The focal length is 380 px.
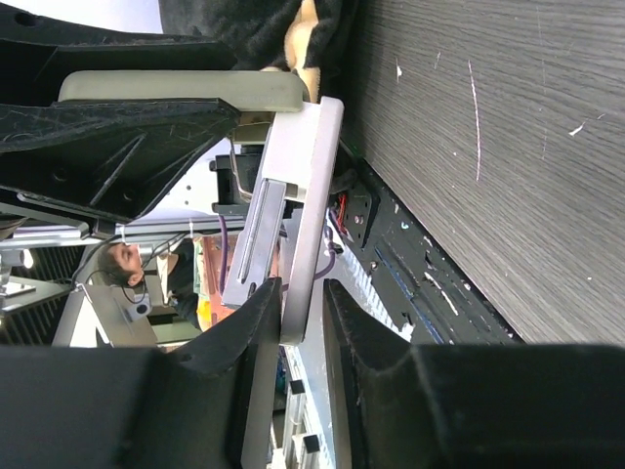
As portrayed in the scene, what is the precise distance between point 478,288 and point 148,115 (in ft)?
0.743

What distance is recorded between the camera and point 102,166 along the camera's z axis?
167mm

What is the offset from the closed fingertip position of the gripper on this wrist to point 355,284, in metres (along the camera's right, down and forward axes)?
(0.061, 0.037, 0.312)

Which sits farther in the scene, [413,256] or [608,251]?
[413,256]

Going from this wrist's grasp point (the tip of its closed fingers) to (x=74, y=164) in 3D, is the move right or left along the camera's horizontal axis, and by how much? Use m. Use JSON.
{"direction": "left", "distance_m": 0.098}

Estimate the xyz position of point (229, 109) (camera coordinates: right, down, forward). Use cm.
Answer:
(-3.0, -5.0, 14.8)

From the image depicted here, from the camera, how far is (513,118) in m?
0.221

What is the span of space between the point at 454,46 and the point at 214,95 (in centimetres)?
19.7

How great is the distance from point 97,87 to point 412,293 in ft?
0.917

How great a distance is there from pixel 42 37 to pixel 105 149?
48mm

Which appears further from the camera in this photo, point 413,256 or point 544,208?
point 413,256

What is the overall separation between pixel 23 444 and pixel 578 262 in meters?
0.222

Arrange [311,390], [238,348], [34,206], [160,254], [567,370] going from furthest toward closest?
[160,254] > [311,390] > [34,206] > [238,348] > [567,370]

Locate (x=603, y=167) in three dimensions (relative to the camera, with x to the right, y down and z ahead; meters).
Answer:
(0.135, -0.033, 0.173)

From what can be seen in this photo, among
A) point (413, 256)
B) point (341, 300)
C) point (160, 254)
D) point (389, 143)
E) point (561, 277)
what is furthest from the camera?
point (160, 254)

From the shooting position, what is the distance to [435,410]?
36 millimetres

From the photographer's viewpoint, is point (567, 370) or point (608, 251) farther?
point (608, 251)

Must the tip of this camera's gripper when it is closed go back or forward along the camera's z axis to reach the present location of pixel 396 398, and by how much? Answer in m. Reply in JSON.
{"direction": "back", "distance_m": 0.100}

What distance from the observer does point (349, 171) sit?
0.436m

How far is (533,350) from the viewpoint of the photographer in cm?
3.4

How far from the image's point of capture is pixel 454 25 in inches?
10.45

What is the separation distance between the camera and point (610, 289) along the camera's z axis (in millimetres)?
174

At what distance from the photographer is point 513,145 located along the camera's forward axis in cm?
22.2

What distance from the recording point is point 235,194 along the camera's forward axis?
0.421 metres

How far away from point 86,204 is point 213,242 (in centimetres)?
69.8

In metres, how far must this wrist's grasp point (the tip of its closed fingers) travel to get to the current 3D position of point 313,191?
0.037

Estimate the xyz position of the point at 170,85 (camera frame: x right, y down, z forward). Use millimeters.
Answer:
(-55, -61, 153)
